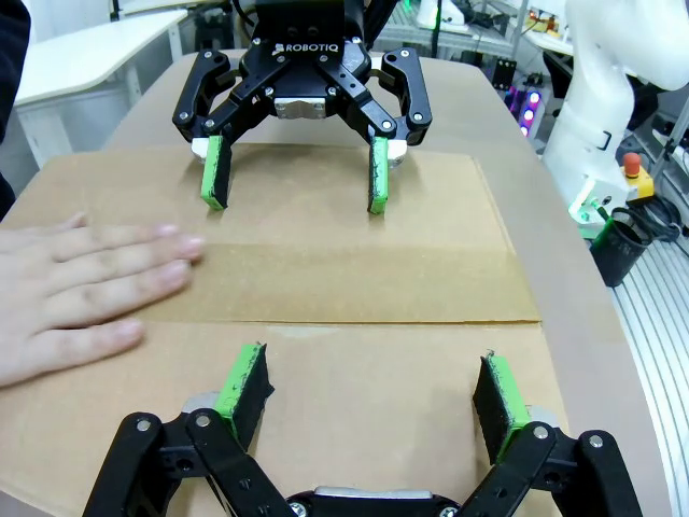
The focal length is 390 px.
- Pixel (153, 303) — depth?
- ~177 mm.
- The tape strip near (355, 283) — depth?
- ~190 mm.
- Pixel (338, 294) — depth?
- ~185 mm.
- Pixel (118, 262) — depth?
- ~174 mm.
- Pixel (224, 310) — depth?
- ~177 mm.
- Pixel (69, 86) — depth?
- ~619 mm.
